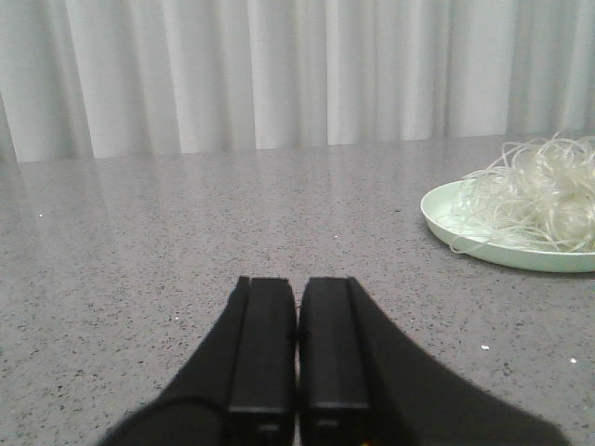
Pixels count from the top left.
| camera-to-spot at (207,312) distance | 31.1 centimeters |
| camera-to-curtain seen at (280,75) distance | 76.1 centimeters |
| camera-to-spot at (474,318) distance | 28.5 centimeters |
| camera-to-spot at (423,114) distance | 78.1 centimeters |
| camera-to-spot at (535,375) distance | 23.5 centimeters |
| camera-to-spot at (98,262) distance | 40.0 centimeters |
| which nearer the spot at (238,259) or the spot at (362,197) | The spot at (238,259) |
